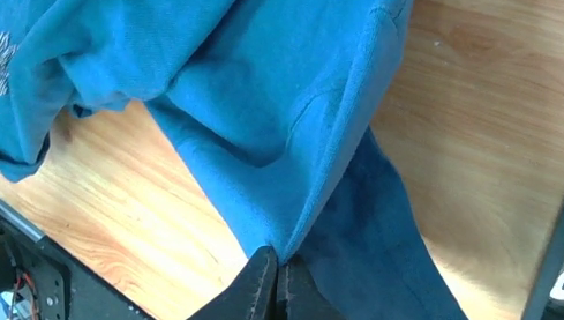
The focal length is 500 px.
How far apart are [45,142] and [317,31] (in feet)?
0.84

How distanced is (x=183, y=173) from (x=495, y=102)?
20.3 centimetres

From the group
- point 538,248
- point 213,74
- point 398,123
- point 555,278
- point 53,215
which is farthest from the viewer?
point 53,215

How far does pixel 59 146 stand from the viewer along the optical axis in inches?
16.67

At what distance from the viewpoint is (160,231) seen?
0.36 metres

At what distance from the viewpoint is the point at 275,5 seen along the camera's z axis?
24.3 cm

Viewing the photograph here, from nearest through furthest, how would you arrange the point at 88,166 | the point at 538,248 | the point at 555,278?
the point at 555,278 < the point at 538,248 < the point at 88,166

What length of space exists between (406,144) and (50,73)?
20.1 cm

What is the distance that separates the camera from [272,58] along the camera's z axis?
246mm

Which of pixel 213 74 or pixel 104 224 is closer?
pixel 213 74

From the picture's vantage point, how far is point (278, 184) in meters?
0.20

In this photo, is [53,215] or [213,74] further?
[53,215]

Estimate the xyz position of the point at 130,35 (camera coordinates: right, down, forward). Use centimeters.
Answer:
(-7.4, -6.1, 25.2)

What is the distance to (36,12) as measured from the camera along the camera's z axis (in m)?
0.28

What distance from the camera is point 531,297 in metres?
0.19

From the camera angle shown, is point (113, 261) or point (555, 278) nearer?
point (555, 278)

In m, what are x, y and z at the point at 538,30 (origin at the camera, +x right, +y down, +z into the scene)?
(0.098, -0.049, 0.190)

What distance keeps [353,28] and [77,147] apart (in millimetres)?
275

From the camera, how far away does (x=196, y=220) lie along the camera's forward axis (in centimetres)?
33.5

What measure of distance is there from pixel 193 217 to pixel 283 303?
24.5 centimetres

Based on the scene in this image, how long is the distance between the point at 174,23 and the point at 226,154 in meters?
0.07

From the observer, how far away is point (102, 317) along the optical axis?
0.44 metres

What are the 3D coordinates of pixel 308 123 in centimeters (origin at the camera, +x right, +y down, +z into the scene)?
(1.2, -1.6, 22.8)
